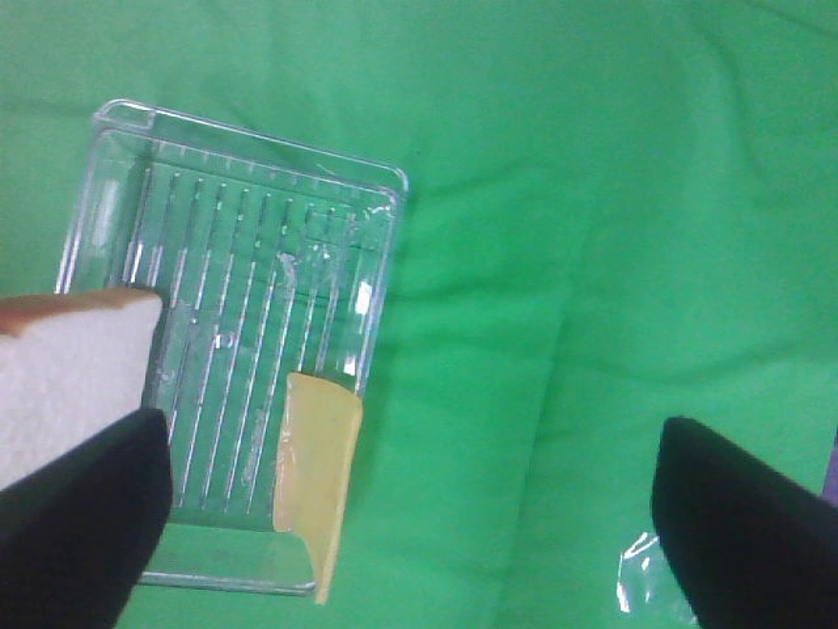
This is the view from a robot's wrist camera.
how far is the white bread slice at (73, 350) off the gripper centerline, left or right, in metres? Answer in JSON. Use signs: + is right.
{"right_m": -0.123}
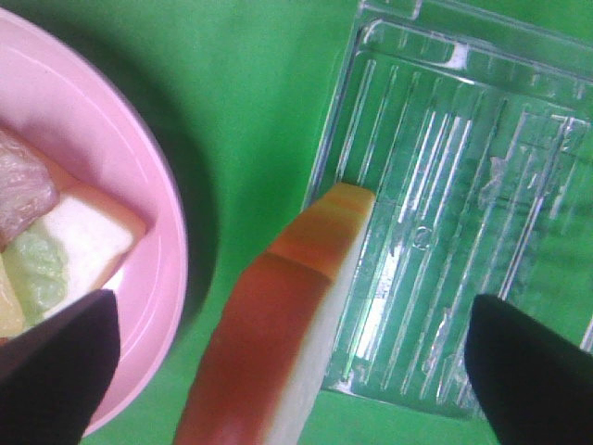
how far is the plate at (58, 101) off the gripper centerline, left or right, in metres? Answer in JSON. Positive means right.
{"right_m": -0.101}
